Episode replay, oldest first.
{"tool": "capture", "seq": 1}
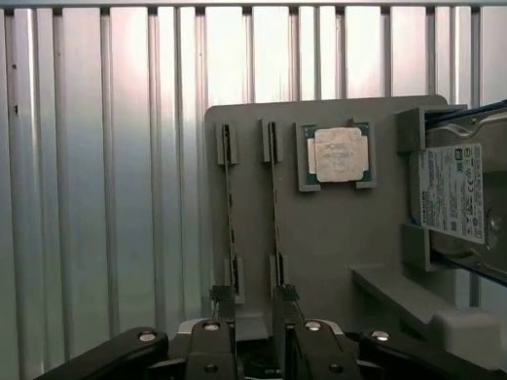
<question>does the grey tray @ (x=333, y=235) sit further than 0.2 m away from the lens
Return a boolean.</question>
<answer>True</answer>
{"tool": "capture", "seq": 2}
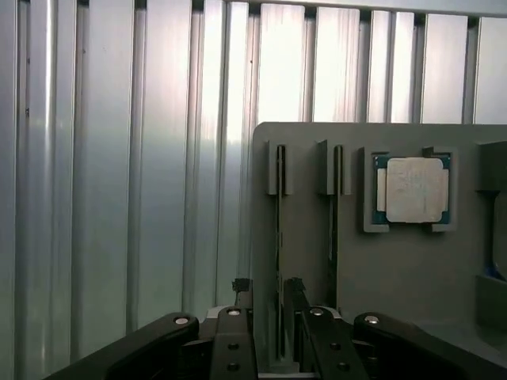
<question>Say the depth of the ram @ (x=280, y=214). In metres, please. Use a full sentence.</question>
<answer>Seen from the camera, the ram @ (x=280, y=214) lies at a depth of 0.211 m.</answer>
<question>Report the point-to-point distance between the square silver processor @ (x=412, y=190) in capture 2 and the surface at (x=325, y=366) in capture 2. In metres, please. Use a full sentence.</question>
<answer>The straight-line distance between the square silver processor @ (x=412, y=190) in capture 2 and the surface at (x=325, y=366) in capture 2 is 0.163 m.</answer>
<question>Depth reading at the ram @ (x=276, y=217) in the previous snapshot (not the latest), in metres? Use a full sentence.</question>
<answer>The z-distance from the camera to the ram @ (x=276, y=217) in the previous snapshot (not the latest) is 0.316 m.</answer>
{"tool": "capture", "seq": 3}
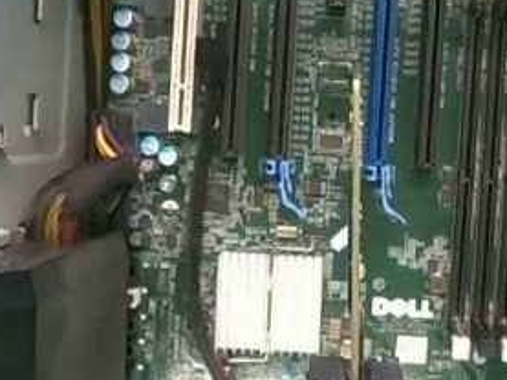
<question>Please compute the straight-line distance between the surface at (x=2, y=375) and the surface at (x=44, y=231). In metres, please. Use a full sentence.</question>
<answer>The estimated distance from the surface at (x=44, y=231) to the surface at (x=2, y=375) is 0.063 m.</answer>
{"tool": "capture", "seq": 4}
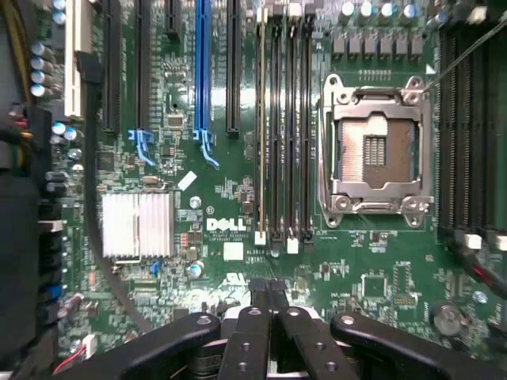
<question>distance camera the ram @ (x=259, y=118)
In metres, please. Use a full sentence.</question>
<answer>The camera sees the ram @ (x=259, y=118) at a depth of 0.212 m.</answer>
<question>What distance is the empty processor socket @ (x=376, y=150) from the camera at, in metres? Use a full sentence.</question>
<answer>The depth of the empty processor socket @ (x=376, y=150) is 0.211 m.</answer>
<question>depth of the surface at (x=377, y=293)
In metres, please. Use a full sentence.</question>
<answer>The range from the camera to the surface at (x=377, y=293) is 0.214 m.</answer>
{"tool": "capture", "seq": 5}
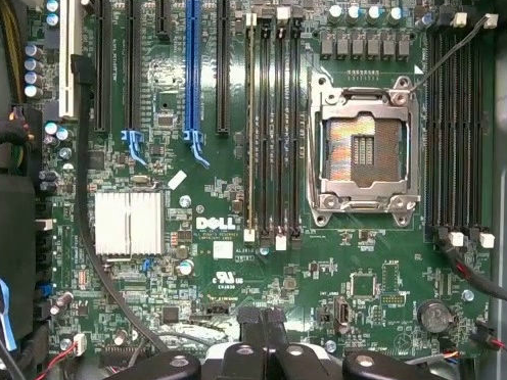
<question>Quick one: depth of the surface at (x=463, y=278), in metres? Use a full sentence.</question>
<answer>The surface at (x=463, y=278) sits 0.261 m from the camera.</answer>
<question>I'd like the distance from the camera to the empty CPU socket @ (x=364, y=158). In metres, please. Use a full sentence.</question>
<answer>The distance between the lens and the empty CPU socket @ (x=364, y=158) is 0.279 m.</answer>
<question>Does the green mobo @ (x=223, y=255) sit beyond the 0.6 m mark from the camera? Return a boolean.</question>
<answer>False</answer>
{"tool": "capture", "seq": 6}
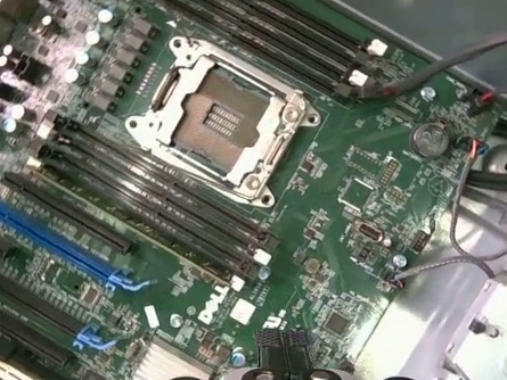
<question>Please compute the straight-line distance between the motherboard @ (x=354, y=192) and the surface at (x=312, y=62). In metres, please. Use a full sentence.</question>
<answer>The distance of the motherboard @ (x=354, y=192) from the surface at (x=312, y=62) is about 0.082 m.</answer>
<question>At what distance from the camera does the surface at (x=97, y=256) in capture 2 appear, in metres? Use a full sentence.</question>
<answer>The camera sees the surface at (x=97, y=256) in capture 2 at a depth of 0.220 m.</answer>
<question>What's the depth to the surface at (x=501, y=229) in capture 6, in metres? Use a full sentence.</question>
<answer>From the lens, the surface at (x=501, y=229) in capture 6 is about 0.281 m away.</answer>
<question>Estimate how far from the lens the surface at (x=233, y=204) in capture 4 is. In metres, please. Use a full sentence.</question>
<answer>Along the camera's viewing axis, the surface at (x=233, y=204) in capture 4 is 0.213 m out.</answer>
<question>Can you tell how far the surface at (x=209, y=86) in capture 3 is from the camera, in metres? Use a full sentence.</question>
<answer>The camera is separated from the surface at (x=209, y=86) in capture 3 by 0.294 m.</answer>
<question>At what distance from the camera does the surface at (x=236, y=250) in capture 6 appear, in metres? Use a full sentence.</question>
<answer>The surface at (x=236, y=250) in capture 6 sits 0.273 m from the camera.</answer>
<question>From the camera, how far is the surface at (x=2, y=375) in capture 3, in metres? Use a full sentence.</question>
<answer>From the look of it, the surface at (x=2, y=375) in capture 3 is 0.198 m from the camera.</answer>
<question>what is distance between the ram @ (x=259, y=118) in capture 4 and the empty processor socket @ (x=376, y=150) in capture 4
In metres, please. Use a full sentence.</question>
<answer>Between the ram @ (x=259, y=118) in capture 4 and the empty processor socket @ (x=376, y=150) in capture 4, the distance is 0.082 m.</answer>
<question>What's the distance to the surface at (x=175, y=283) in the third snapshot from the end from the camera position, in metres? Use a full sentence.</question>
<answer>From the lens, the surface at (x=175, y=283) in the third snapshot from the end is about 0.213 m away.</answer>
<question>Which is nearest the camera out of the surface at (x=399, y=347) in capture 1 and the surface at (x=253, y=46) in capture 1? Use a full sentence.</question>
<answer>Comparing how far the surface at (x=399, y=347) in capture 1 and the surface at (x=253, y=46) in capture 1 are from the camera, the nearer is the surface at (x=399, y=347) in capture 1.</answer>
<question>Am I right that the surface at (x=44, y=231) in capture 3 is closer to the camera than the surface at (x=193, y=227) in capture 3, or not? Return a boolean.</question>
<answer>True</answer>
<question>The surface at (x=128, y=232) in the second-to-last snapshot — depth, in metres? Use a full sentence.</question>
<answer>The camera sees the surface at (x=128, y=232) in the second-to-last snapshot at a depth of 0.266 m.</answer>
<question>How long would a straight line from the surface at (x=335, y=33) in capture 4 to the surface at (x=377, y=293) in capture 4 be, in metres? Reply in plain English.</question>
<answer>Straight-line distance, the surface at (x=335, y=33) in capture 4 to the surface at (x=377, y=293) in capture 4: 0.182 m.</answer>
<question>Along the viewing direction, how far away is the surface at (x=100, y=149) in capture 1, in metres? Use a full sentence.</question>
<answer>Looking through the camera, the surface at (x=100, y=149) in capture 1 is about 0.316 m away.</answer>
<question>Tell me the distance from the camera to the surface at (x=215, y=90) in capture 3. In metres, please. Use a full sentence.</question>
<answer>Relative to the camera, the surface at (x=215, y=90) in capture 3 sits at a depth of 0.296 m.</answer>
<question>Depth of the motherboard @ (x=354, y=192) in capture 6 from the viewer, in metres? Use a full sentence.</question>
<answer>The camera's distance to the motherboard @ (x=354, y=192) in capture 6 comes out to 0.272 m.</answer>
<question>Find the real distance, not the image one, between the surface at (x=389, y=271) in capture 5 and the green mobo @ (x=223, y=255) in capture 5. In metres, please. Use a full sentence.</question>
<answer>The distance separating the surface at (x=389, y=271) in capture 5 and the green mobo @ (x=223, y=255) in capture 5 is roughly 0.116 m.</answer>
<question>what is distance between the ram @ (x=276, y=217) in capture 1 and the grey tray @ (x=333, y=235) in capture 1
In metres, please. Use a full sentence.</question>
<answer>The actual distance between the ram @ (x=276, y=217) in capture 1 and the grey tray @ (x=333, y=235) in capture 1 is close to 0.052 m.</answer>
